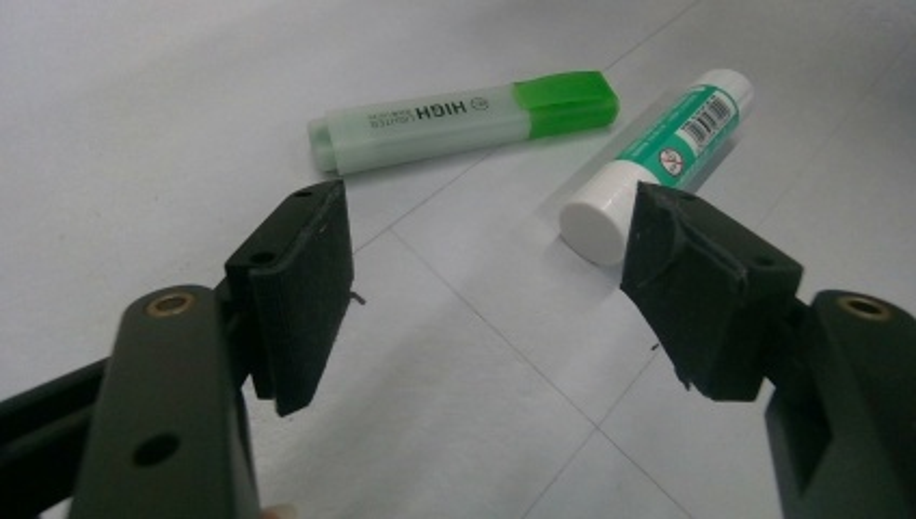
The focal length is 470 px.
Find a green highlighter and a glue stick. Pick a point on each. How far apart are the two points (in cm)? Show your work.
Green highlighter: at (465, 120), depth ≈ 17.4 cm
Glue stick: at (657, 158), depth ≈ 15.5 cm
Difference across the image ≈ 6.6 cm
Depth difference = 17.4 - 15.5 = 1.9 cm
Distance = √(difference across the image² + depth difference²) = √(6.6² + 1.9²) = 6.9 cm
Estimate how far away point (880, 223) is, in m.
0.180
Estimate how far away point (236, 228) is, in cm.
16.0
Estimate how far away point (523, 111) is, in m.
0.178
